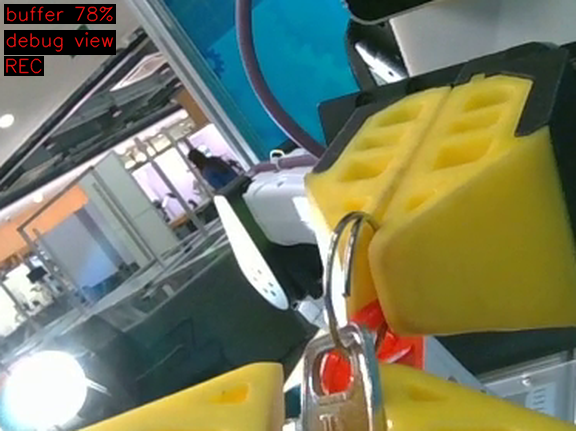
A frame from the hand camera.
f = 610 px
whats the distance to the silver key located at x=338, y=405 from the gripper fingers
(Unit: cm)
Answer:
1.0
